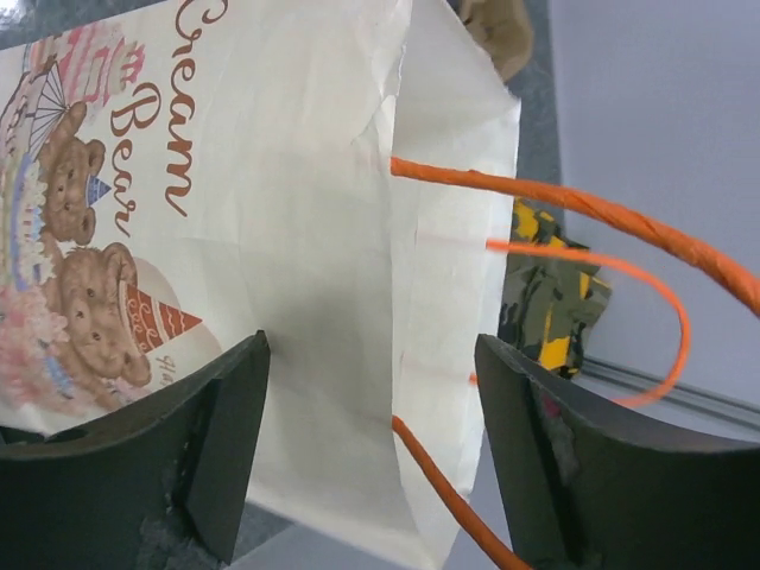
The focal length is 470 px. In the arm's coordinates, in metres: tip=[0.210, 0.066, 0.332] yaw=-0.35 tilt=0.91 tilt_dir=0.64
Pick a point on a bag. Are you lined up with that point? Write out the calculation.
Bag: at (202, 196)
Where the gripper would land if lowered straight down: (371, 351)
Gap right in the image ≈ -0.039 m
Gap up in the image ≈ 0.050 m
Image right, in the arm's axes = (cos(yaw), sin(yaw)) = (cos(-0.35), sin(-0.35)) = (0.939, -0.343)
Image up, in the arm's axes = (-sin(yaw), cos(yaw)) = (0.343, 0.939)
Move = gap right × image right + gap up × image up = -0.039 × (0.939, -0.343) + 0.050 × (0.343, 0.939) = (-0.019, 0.060) m
Goal = tip + move = (0.210, 0.066) + (-0.019, 0.060) = (0.191, 0.126) m
Length of the move = √((-0.019)² + 0.060²) = 0.063 m
Lined up (within 0.02 m)? 0.063 ≥ 0.02, so no
